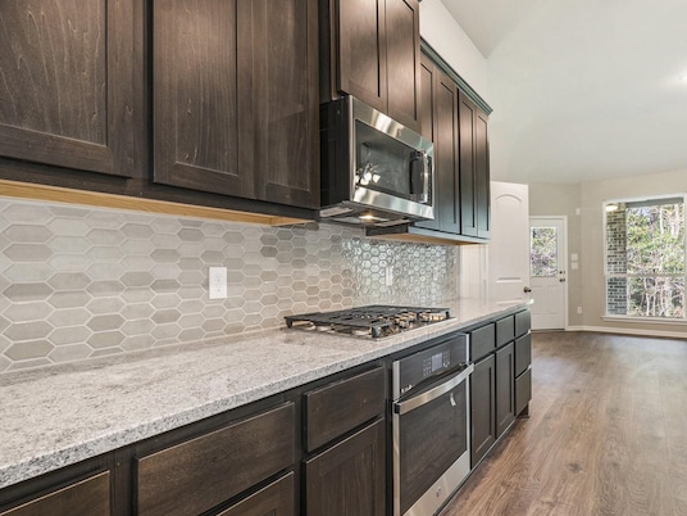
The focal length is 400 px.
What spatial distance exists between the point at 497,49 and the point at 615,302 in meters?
5.50

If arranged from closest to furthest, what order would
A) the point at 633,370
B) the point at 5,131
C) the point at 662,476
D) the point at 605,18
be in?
1. the point at 5,131
2. the point at 662,476
3. the point at 605,18
4. the point at 633,370

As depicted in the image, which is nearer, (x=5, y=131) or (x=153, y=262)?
(x=5, y=131)

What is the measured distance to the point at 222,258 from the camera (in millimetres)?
1576

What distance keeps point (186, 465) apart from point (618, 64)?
492 centimetres

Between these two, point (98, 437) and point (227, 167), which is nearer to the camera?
point (98, 437)

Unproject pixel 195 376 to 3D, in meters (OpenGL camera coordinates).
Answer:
(-0.38, -0.31, -1.02)

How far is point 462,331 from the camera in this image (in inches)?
79.9

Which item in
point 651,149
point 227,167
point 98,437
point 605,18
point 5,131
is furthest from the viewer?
point 651,149

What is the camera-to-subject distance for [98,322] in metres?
1.21

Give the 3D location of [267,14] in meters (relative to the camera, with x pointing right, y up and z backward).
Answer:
(-0.26, 0.83, -1.36)

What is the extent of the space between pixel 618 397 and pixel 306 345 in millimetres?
3617

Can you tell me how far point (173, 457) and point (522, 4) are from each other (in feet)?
11.9

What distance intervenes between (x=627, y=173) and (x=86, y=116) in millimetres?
8084

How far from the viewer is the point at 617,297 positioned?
7.06m

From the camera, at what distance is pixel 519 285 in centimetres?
434

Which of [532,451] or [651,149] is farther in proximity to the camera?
[651,149]

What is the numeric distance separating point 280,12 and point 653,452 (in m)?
3.27

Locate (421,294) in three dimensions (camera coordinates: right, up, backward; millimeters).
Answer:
(577, -274, -2988)

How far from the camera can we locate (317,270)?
2.04m

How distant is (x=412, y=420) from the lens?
1.59m

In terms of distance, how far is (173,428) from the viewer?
0.78m

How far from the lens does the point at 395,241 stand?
8.93 ft
